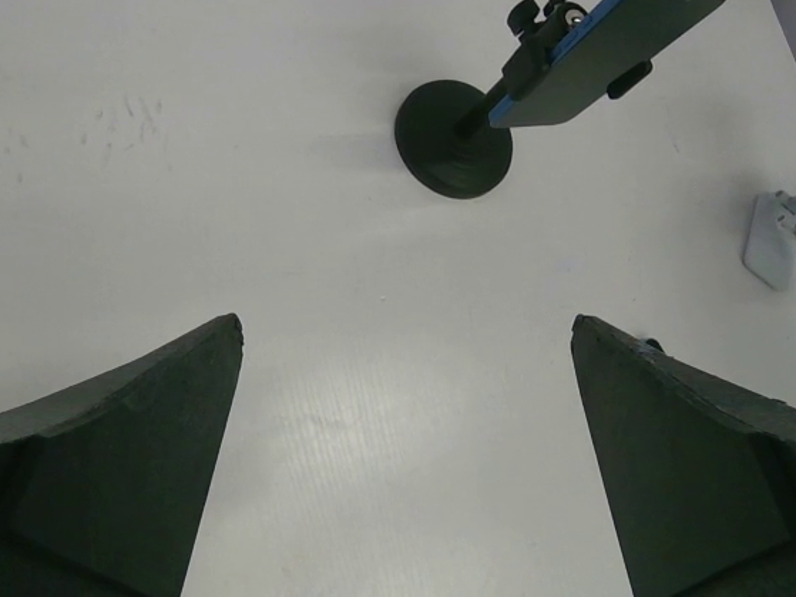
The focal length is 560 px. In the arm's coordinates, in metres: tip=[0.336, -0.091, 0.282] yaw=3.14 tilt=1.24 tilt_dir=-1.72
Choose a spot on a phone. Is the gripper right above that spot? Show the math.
Phone: pixel (605, 54)
Going straight down, the gripper lands at: (259, 402)
Error right in the image ~ 0.148 m
Error up in the image ~ 0.180 m
Image right, in the arm's axes = (cos(yaw), sin(yaw)) = (cos(3.14), sin(3.14)) = (-1.000, 0.002)
Image up, in the arm's axes = (-sin(yaw), cos(yaw)) = (-0.002, -1.000)
Move = error right * image right + error up * image up = 0.148 * (-1.000, 0.002) + 0.180 * (-0.002, -1.000) = (-0.148, -0.180) m
Target = tip + move = (0.336, -0.091) + (-0.148, -0.180) = (0.188, -0.271) m
Length of the move = sqrt((-0.148)**2 + (-0.180)**2) = 0.233 m
Lined up (within 0.02 m)? 0.233 >= 0.02, so no
